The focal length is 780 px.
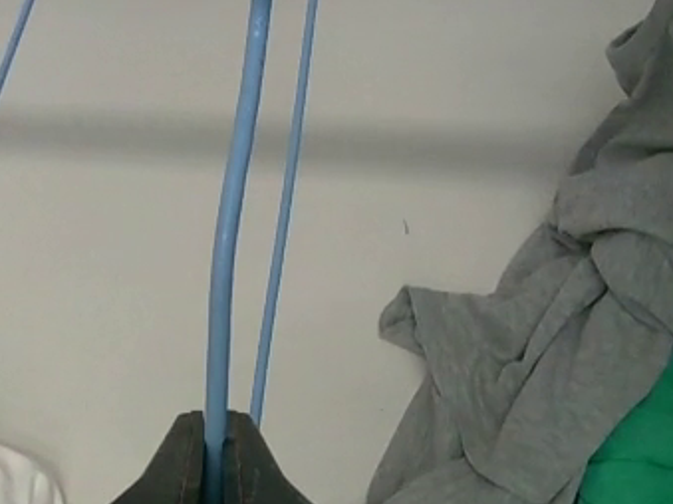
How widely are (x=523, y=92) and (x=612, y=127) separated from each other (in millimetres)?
105

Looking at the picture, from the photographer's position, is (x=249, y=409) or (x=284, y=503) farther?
(x=249, y=409)

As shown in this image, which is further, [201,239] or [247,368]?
[201,239]

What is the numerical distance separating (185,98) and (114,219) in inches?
5.32

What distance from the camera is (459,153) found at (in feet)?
2.061

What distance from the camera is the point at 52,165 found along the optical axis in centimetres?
65.7

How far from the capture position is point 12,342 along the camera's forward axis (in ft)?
1.845

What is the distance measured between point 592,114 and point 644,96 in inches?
4.48

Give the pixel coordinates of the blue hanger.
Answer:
(231,211)

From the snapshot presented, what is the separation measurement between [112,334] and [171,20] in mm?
333

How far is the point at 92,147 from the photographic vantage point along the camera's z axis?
664mm

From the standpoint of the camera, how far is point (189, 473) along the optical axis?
0.104 m

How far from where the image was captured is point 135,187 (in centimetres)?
63.6

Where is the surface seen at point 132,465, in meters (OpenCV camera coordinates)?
(-0.138, 0.145, 0.503)

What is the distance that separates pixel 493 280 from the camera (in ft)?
1.850

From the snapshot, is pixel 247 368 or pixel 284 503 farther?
pixel 247 368

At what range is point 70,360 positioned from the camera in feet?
1.806

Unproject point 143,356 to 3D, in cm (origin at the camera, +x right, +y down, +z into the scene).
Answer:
(-14.0, 7.5, 54.9)
